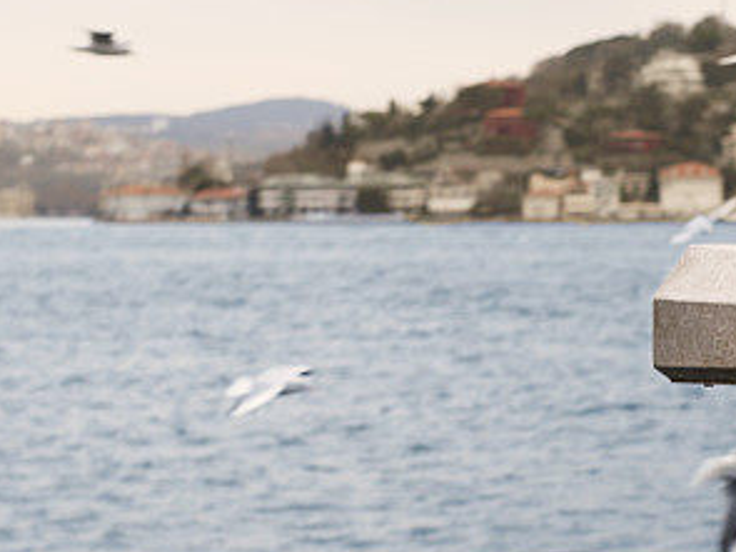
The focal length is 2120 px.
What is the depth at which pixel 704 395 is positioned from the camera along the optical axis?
198 feet

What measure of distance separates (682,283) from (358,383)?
178 feet

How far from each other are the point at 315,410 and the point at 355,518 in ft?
63.5

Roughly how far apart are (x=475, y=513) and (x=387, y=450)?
9.62 meters

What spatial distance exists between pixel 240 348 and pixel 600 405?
2611cm

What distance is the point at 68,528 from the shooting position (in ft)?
101

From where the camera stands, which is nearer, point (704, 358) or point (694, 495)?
point (704, 358)

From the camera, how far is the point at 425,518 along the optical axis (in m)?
30.5

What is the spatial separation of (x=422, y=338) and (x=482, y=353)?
7.61 m

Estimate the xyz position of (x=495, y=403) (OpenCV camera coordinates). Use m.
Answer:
(3.00, 3.01, 49.84)

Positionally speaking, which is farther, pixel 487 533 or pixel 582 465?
pixel 582 465

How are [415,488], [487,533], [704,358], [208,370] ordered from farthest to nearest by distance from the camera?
1. [208,370]
2. [415,488]
3. [487,533]
4. [704,358]

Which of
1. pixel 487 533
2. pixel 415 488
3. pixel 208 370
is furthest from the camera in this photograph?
pixel 208 370

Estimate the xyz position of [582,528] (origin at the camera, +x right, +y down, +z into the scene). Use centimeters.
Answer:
(297, 350, 2917)

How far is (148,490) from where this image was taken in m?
34.8

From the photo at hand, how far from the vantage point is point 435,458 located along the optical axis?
39.0 metres

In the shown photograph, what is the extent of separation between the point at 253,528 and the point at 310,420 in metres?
17.5

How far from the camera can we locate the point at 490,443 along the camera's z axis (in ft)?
136

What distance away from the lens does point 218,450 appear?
136 feet

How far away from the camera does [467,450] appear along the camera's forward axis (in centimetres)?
4004

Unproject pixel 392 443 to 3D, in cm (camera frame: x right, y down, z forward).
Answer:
(49, 329, 4168)

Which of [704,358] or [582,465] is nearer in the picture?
[704,358]

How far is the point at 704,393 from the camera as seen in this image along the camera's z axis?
61100 millimetres
